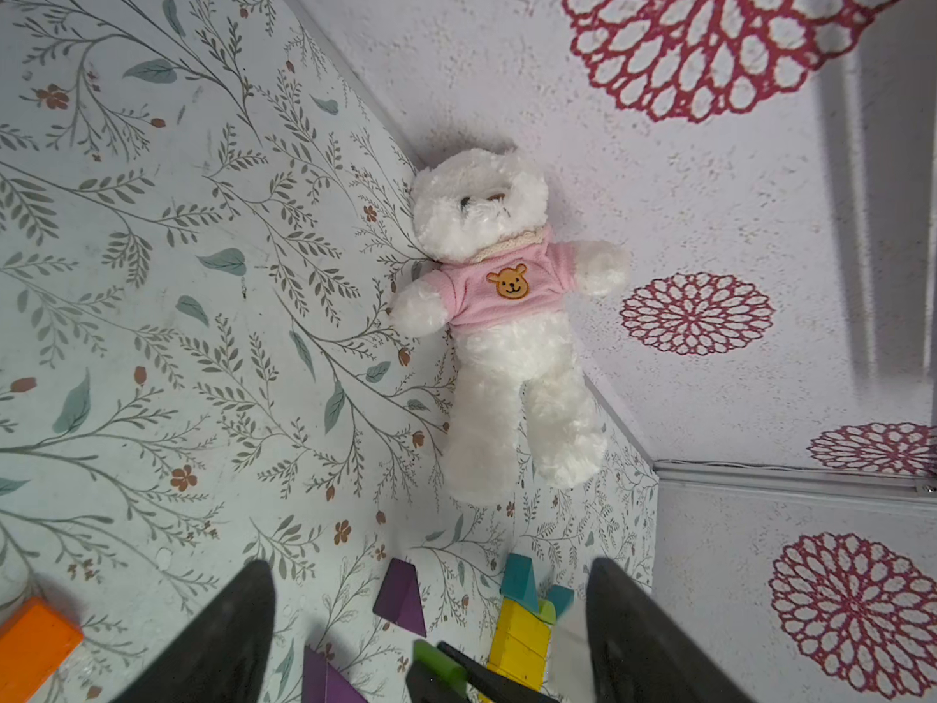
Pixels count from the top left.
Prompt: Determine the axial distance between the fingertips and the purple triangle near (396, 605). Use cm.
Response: 14.8 centimeters

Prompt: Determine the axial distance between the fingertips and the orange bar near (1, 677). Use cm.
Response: 4.2 centimeters

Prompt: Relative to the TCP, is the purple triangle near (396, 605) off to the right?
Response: no

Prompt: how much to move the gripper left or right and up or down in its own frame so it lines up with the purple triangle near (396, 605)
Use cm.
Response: left by 3.2 centimeters, then down by 23.8 centimeters

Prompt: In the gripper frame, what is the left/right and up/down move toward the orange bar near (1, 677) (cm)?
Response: left by 19.2 centimeters, then down by 12.2 centimeters

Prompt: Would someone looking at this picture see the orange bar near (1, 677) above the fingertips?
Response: no

